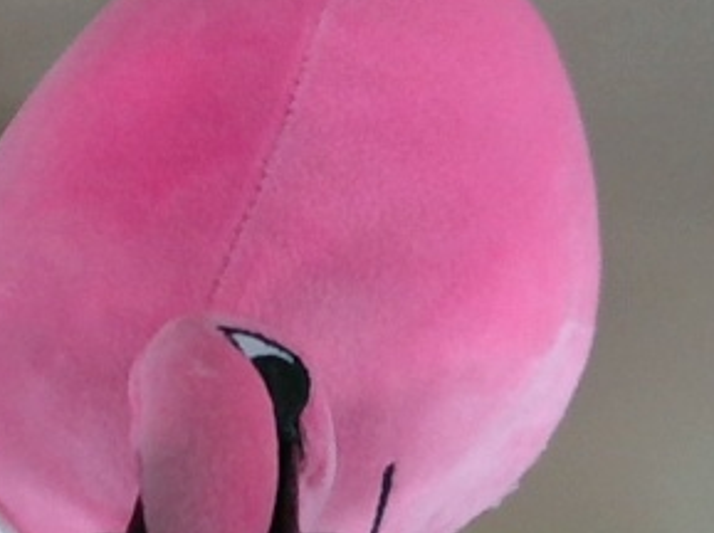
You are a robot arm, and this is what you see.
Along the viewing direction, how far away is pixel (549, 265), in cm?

17.3 cm

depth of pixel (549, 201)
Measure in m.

0.176 m

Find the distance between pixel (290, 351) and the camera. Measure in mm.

143 mm

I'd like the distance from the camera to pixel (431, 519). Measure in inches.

6.3 in

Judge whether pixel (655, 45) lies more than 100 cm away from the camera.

no

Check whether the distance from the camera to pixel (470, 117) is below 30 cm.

yes

